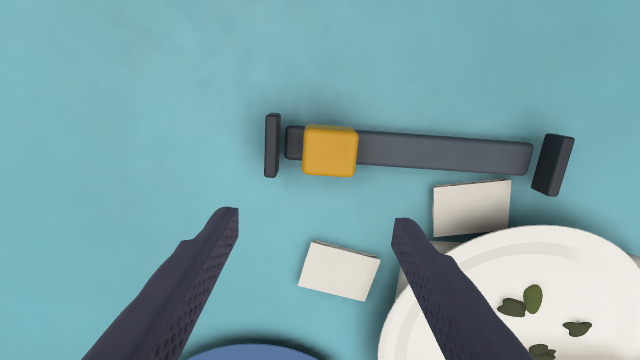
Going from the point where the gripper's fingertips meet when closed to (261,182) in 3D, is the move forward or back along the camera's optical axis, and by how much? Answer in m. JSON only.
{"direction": "forward", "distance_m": 0.179}

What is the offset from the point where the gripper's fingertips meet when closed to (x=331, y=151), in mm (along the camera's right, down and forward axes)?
(12, -50, 117)

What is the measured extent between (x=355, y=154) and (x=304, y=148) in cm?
4.7

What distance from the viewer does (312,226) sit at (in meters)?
0.362

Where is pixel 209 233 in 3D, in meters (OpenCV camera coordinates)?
(-0.046, 0.022, 0.131)

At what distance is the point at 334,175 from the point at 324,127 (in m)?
0.045

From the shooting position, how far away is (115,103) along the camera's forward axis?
1.048 feet

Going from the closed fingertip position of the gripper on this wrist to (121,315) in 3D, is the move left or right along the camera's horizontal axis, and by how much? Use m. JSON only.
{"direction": "left", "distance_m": 0.051}

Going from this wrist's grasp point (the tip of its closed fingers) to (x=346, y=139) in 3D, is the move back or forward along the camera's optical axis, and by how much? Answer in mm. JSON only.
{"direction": "forward", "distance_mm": 114}

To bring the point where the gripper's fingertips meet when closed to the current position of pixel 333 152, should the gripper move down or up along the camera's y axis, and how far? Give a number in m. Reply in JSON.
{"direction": "up", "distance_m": 0.049}

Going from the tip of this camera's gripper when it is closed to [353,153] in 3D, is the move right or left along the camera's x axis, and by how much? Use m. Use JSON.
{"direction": "right", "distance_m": 0.032}

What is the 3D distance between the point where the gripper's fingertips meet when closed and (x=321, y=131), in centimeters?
13.2

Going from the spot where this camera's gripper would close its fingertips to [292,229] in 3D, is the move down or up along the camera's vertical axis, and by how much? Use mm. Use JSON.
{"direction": "down", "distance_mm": 32}

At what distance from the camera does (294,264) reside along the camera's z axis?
37.5 centimetres

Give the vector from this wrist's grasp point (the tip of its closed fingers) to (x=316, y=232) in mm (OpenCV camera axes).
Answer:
(-2, 36, 197)

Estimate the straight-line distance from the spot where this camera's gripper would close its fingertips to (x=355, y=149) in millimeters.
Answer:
134

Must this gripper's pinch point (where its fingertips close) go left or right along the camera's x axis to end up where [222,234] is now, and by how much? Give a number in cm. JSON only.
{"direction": "left", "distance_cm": 3.9}

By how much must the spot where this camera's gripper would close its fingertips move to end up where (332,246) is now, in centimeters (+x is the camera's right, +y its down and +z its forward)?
(1.6, 5.2, 19.8)

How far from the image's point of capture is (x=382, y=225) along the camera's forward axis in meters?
0.363

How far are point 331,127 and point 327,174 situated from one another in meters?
0.045
